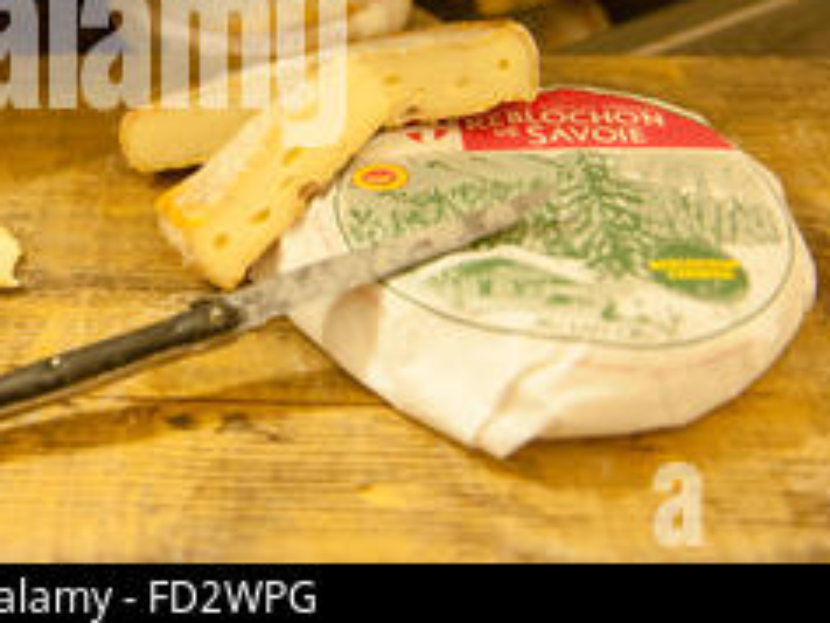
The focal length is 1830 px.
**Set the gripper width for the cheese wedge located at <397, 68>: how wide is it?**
25 mm

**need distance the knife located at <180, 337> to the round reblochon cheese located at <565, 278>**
99 mm

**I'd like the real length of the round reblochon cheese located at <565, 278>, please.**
135 mm

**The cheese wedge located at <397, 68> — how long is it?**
125 mm

